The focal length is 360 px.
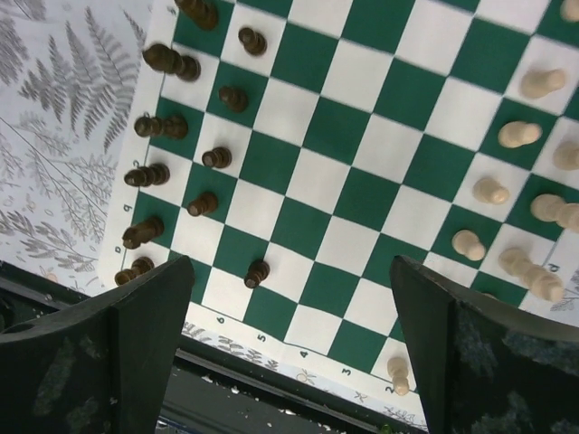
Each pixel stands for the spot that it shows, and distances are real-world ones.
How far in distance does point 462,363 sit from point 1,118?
360 mm

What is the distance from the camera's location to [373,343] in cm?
27.6

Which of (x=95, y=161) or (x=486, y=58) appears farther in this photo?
(x=95, y=161)

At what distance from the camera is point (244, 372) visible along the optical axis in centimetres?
30.8

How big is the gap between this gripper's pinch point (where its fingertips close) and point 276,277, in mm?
129

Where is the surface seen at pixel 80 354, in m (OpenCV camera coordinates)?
(-0.045, 0.028, 0.074)

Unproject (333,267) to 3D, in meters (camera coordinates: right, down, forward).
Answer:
(0.030, 0.035, 0.266)

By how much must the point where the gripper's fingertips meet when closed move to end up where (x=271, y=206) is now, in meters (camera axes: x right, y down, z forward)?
(-0.014, -0.030, 0.114)

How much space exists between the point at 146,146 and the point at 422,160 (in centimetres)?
20.2

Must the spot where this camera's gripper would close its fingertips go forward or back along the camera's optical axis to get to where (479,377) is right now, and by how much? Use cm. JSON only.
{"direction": "back", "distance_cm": 6.9}

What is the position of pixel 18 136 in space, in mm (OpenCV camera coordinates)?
(-223, -69, 284)

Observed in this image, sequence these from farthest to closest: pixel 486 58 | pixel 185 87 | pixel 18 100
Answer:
pixel 18 100 > pixel 185 87 > pixel 486 58

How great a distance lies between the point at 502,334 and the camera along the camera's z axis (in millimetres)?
72

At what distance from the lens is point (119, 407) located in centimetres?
9.1

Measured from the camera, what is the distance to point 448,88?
22.6cm

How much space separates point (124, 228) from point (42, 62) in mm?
139

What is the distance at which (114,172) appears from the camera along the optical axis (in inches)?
10.94

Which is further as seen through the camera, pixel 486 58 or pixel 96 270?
pixel 96 270

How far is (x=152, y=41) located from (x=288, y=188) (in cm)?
14.2

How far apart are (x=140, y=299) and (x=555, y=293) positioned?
0.685ft

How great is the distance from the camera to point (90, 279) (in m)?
0.305

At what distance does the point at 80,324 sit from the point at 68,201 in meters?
0.256

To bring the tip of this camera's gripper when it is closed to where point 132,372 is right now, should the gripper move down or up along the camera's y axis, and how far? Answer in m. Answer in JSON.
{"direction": "down", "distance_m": 0.023}

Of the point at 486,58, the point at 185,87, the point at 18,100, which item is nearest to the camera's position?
the point at 486,58

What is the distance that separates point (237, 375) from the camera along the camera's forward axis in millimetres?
309

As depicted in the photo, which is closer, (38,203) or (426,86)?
(426,86)

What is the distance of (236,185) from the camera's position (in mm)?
264
